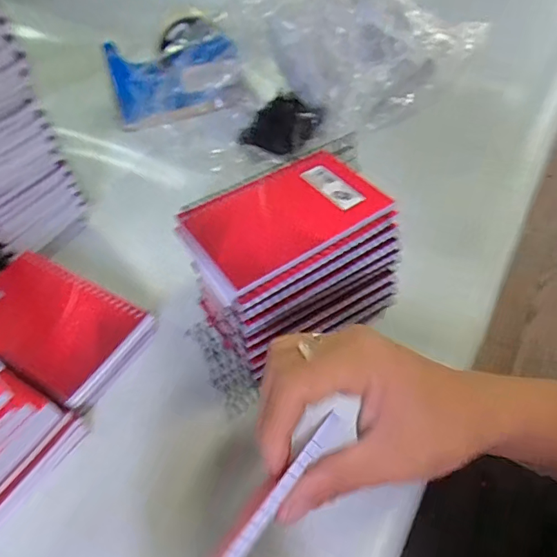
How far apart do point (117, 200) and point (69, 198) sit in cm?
6.5

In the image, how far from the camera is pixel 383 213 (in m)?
0.327

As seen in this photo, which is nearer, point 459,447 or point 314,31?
point 459,447

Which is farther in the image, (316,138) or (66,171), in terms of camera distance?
(316,138)

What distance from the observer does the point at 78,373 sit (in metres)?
0.329

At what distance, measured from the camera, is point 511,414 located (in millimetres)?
234

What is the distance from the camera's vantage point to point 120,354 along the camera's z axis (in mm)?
340

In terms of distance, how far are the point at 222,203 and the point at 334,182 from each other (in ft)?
0.270

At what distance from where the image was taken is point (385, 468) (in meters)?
0.209

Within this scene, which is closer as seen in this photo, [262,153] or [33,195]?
[33,195]

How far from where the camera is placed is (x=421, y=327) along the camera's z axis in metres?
0.393

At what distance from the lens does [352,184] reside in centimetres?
34.1

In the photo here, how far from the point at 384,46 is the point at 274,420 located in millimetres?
463

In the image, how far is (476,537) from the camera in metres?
0.391

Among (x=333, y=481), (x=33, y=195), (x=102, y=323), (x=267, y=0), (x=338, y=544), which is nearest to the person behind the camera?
(x=333, y=481)

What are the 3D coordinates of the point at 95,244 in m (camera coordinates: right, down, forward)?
(-0.180, -0.033, 0.469)

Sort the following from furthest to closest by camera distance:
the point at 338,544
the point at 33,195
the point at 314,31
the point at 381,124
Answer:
the point at 381,124 > the point at 314,31 > the point at 33,195 > the point at 338,544

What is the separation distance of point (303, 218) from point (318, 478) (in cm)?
17.7

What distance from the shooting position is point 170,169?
486mm

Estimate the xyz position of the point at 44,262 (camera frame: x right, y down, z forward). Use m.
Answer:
(-0.190, -0.013, 0.386)

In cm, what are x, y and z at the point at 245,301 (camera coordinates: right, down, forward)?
(-2.0, 1.4, 29.3)

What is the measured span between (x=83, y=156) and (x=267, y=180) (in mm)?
275

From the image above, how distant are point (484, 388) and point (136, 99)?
0.490m
